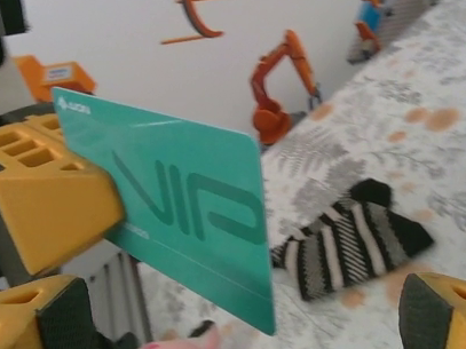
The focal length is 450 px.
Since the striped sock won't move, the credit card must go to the right in the image to meet it.
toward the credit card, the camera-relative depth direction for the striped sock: closer
